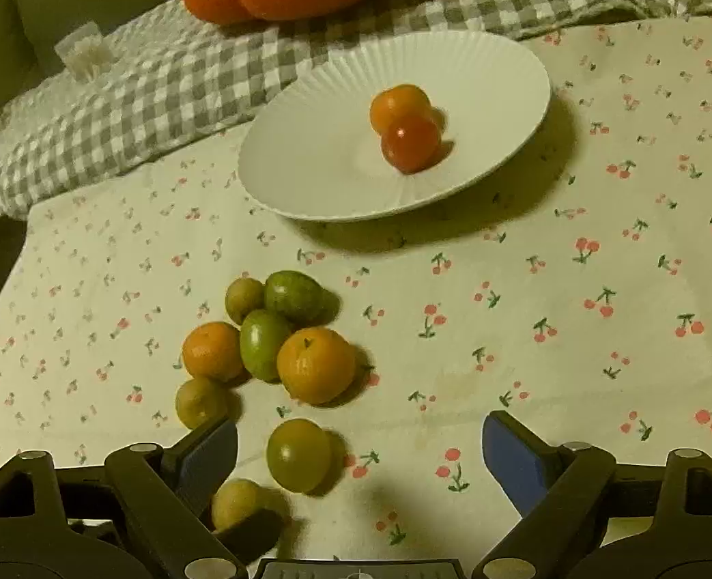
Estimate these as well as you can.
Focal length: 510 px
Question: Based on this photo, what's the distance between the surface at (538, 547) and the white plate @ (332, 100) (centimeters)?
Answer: Roughly 36.3 cm

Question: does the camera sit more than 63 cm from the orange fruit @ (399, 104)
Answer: Nope

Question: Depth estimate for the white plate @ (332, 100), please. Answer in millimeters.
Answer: Roughly 373 mm

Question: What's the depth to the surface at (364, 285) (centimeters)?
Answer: Roughly 27.5 cm

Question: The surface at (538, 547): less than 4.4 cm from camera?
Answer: Nope

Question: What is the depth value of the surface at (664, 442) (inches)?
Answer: Roughly 6.5 in

